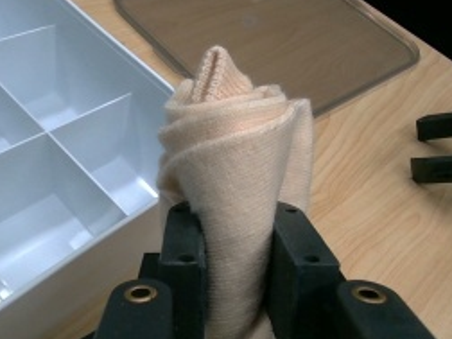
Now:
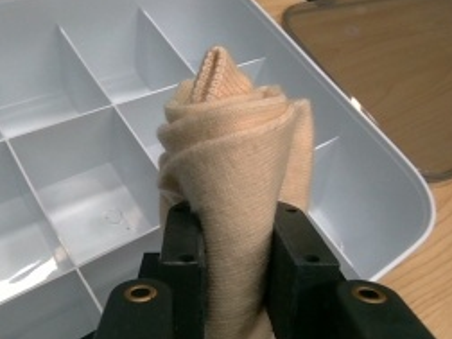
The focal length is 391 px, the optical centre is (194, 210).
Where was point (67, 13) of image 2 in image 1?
out of view
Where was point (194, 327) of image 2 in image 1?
on the gripper
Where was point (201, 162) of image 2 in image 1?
moved
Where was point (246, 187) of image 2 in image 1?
moved
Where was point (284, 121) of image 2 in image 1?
moved
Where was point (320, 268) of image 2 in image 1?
on the gripper
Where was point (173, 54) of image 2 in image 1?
out of view
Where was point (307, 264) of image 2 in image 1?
on the gripper
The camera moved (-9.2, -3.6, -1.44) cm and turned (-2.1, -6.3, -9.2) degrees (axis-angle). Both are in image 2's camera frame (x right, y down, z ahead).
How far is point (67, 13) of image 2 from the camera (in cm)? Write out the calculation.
Same point in image 1: out of view, so can't triangulate
Estimated depth ~ 24.5 cm
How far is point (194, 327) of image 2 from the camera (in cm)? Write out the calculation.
Same point in image 1: it moves with the camera, so can't triangulate
Estimated depth ~ 7.8 cm
